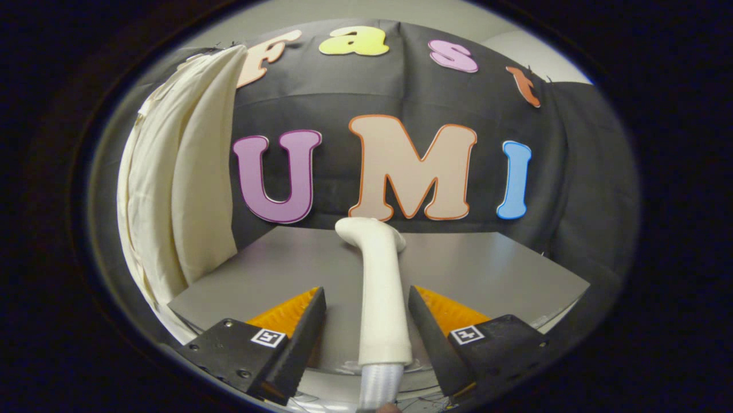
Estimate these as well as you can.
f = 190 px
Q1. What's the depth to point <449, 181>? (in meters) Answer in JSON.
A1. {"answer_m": 0.512}

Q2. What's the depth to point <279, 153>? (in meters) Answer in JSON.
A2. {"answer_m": 0.484}

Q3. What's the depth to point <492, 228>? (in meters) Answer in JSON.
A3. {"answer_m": 0.561}

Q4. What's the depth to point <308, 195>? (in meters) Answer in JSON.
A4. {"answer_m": 0.529}

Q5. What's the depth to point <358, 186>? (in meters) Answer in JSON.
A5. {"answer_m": 0.522}

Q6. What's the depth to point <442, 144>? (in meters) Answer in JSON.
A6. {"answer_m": 0.482}

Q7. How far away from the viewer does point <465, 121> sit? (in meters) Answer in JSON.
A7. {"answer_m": 0.461}

